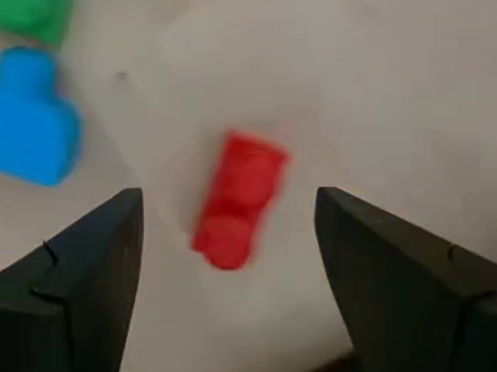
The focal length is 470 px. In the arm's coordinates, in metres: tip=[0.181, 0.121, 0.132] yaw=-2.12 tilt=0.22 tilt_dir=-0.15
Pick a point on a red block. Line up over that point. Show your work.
Red block: at (253, 161)
Where the gripper would land: (225, 122)
Offset right in the picture ≈ 0.013 m
Offset up in the picture ≈ -0.014 m
Picture right, in the arm's axes = (cos(yaw), sin(yaw)) = (cos(-2.12), sin(-2.12)) = (-0.522, -0.853)
Picture up, in the arm's axes = (-sin(yaw), cos(yaw)) = (0.853, -0.522)
Move = offset right × picture right + offset up × picture up = 0.013 × (-0.522, -0.853) + (-0.014) × (0.853, -0.522) = (-0.019, -0.004) m
Goal = tip + move = (0.181, 0.121) + (-0.019, -0.004) = (0.162, 0.117) m
Length of the move = √((-0.019)² + (-0.004)²) = 0.019 m
Already lined up (within 0.02 m)? 0.019 < 0.02, so yes
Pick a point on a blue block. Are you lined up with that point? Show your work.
Blue block: at (6, 125)
Where the gripper would land: (225, 122)
Offset right in the picture ≈ -0.101 m
Offset up in the picture ≈ 0.003 m
Picture right, in the arm's axes = (cos(yaw), sin(yaw)) = (cos(-2.12), sin(-2.12)) = (-0.522, -0.853)
Picture up, in the arm's axes = (-sin(yaw), cos(yaw)) = (0.853, -0.522)
Move = offset right × picture right + offset up × picture up = -0.101 × (-0.522, -0.853) + 0.003 × (0.853, -0.522) = (0.055, 0.085) m
Goal = tip + move = (0.181, 0.121) + (0.055, 0.085) = (0.236, 0.206) m
Length of the move = √(0.055² + 0.085²) = 0.101 m
Lined up (within 0.02 m)? 0.101 ≥ 0.02, so no
